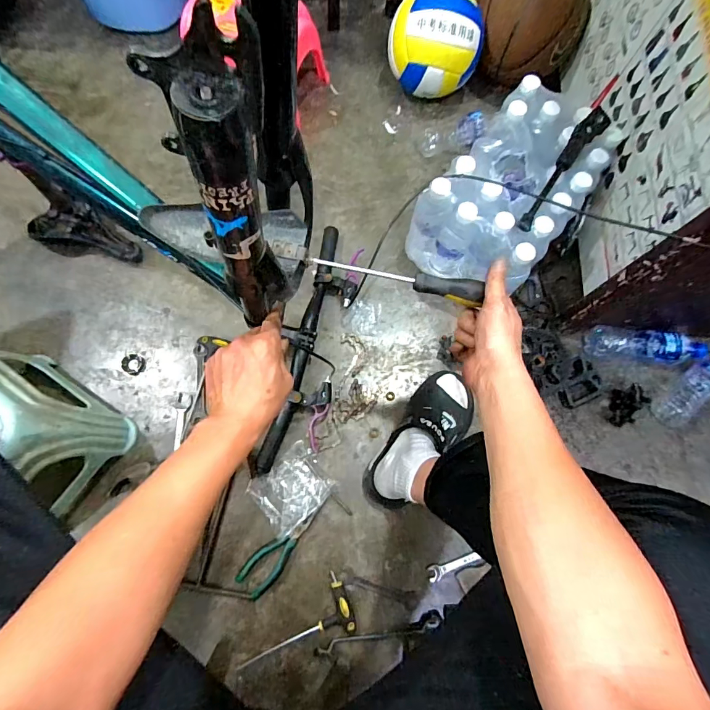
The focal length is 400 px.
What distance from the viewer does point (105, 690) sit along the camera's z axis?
0.811ft

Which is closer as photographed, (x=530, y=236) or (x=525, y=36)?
(x=530, y=236)

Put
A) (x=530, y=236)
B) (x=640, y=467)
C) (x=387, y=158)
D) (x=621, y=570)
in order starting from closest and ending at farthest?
(x=621, y=570) → (x=530, y=236) → (x=640, y=467) → (x=387, y=158)

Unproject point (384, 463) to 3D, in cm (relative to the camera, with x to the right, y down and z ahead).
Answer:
(5.1, 18.5, 68.9)

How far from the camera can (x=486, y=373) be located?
1.345 ft

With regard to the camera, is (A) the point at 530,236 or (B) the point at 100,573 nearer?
(B) the point at 100,573

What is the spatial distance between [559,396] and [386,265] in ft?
1.45

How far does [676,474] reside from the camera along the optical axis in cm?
76.4

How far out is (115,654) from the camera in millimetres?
255

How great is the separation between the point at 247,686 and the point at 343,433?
1.415 feet

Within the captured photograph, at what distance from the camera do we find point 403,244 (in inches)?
34.73

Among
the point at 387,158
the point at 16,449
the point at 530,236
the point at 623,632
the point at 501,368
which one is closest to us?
the point at 623,632

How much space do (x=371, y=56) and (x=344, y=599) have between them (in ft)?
4.06

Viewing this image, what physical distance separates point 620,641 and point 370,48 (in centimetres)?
126.9

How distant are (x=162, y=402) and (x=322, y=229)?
49.1cm

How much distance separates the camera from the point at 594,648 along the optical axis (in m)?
0.23

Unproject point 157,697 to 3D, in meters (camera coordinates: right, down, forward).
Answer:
(-0.179, 0.310, 0.366)

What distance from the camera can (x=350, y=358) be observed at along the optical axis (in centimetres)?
81.8

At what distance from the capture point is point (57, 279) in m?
0.86

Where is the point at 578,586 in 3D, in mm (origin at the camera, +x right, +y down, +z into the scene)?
(141, 146, 255)

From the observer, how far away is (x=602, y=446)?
0.79 meters

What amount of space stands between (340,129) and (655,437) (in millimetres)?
956

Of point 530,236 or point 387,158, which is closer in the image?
point 530,236
